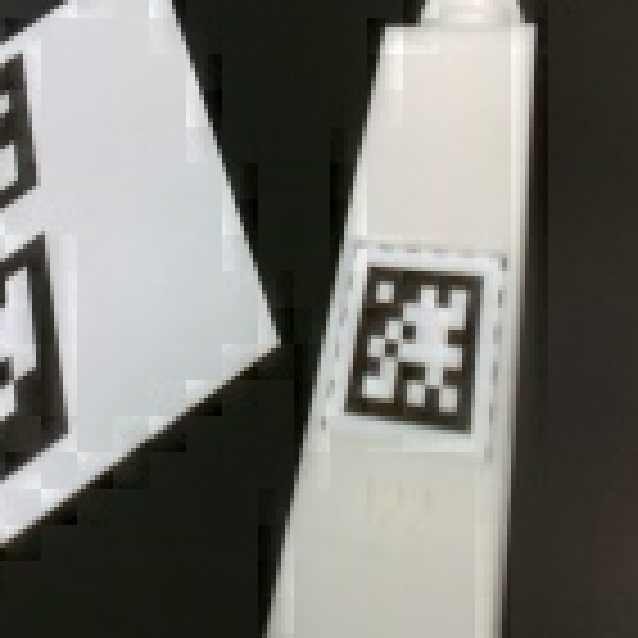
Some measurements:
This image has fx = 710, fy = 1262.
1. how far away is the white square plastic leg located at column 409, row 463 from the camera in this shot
It's 112 millimetres away.
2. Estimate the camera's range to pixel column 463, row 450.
That's 112 millimetres.
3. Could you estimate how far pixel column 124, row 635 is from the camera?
Maybe 138 millimetres.
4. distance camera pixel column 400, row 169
Close to 145 millimetres.
